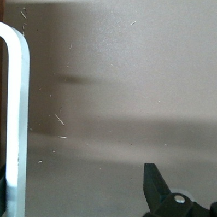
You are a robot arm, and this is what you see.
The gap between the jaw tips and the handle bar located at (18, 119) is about 74 mm.
